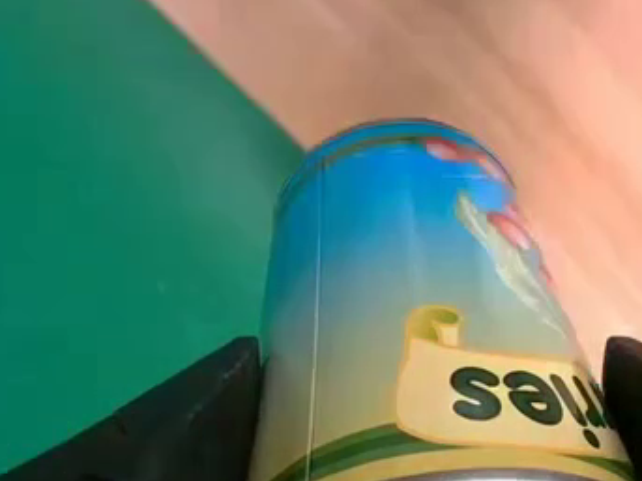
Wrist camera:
* **d(point x=227, y=251, the blue can at pixel x=425, y=401) (centimeters):** 18
* **more distant: the blue can at pixel x=425, y=401 or point x=569, y=120:** point x=569, y=120
* **distance between point x=569, y=120 and point x=483, y=291 (centimeters):** 11
* **Euclidean distance point x=143, y=343 to point x=412, y=249 (centimeters):** 19
* **Euclidean point x=47, y=105–point x=350, y=384 (centimeters):** 21
